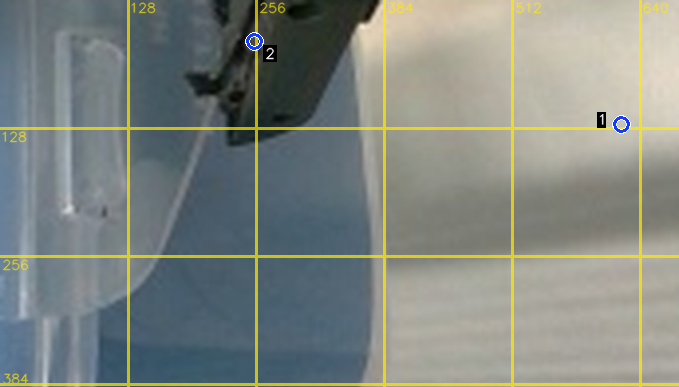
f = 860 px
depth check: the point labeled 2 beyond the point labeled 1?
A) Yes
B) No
B

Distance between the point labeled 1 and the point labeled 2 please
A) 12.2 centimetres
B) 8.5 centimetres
A

